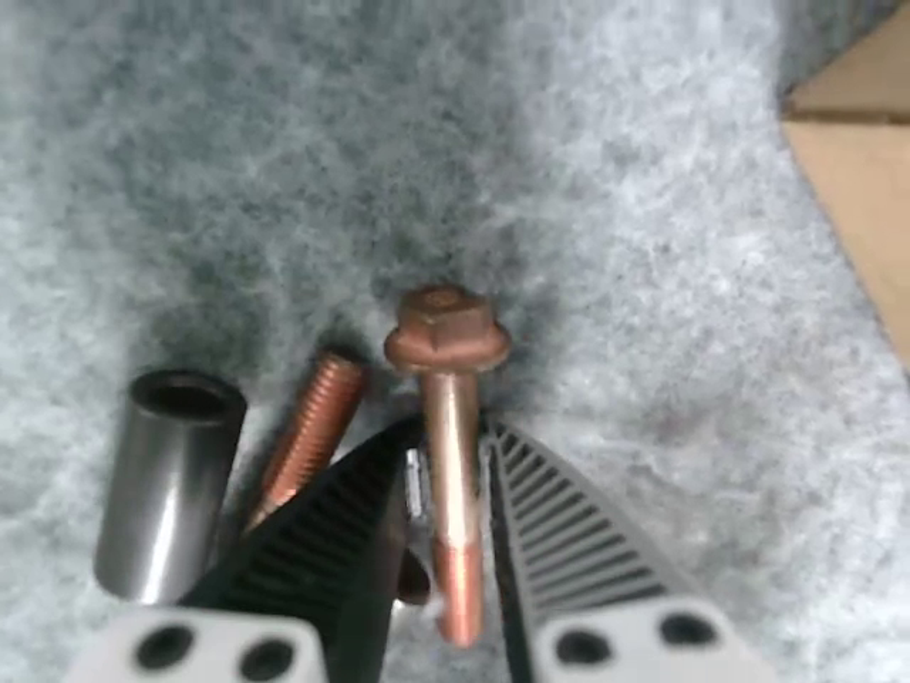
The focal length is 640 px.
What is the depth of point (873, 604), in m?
0.15
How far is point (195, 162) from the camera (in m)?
0.10
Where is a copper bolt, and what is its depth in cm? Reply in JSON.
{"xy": [448, 340], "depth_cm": 9.9}
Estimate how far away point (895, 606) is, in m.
0.15
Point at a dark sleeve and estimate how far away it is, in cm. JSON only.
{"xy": [168, 480], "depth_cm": 10.0}
